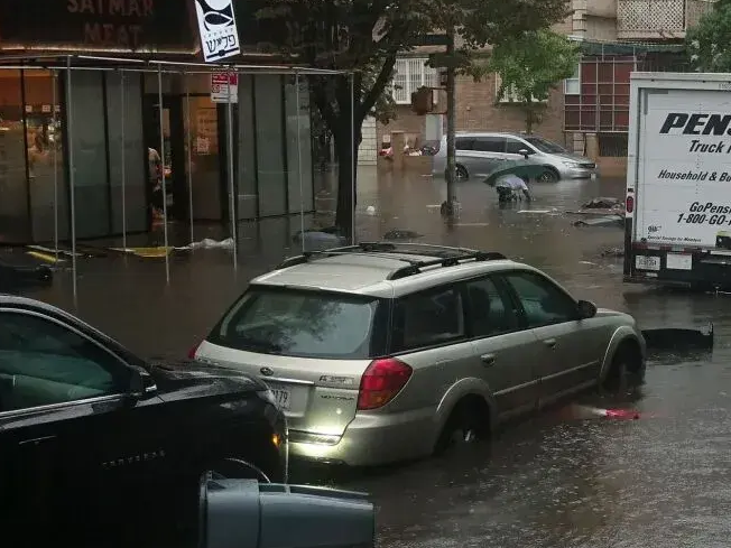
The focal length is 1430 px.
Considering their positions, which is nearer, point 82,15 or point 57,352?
point 57,352

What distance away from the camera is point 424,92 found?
94.4ft

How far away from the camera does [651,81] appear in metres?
17.3

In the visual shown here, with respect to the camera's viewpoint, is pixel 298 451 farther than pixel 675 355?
No

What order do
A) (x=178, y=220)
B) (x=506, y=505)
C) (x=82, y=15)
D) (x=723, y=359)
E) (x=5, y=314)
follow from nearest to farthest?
(x=5, y=314)
(x=506, y=505)
(x=723, y=359)
(x=82, y=15)
(x=178, y=220)

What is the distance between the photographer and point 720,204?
56.7 feet

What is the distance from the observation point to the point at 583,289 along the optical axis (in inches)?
750

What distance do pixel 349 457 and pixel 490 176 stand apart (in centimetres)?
3259

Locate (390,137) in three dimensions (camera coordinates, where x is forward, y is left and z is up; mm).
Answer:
(51610, -904, 4913)

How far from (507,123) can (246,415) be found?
46603mm

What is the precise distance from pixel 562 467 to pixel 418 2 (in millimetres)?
14494

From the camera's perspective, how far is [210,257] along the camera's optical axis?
2288 centimetres

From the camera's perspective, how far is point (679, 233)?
17645 millimetres

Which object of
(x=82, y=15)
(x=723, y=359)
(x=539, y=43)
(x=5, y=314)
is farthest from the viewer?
(x=539, y=43)

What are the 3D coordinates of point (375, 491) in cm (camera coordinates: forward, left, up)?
(913, -7, -136)

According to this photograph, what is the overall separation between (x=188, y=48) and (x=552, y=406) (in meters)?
14.8

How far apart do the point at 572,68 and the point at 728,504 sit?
134 feet

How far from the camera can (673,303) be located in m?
17.5

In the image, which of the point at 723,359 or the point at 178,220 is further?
the point at 178,220

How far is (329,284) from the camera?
963 cm

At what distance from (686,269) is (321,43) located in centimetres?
903

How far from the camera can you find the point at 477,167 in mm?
44525

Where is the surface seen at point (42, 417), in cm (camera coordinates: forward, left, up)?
(697, 149, -66)
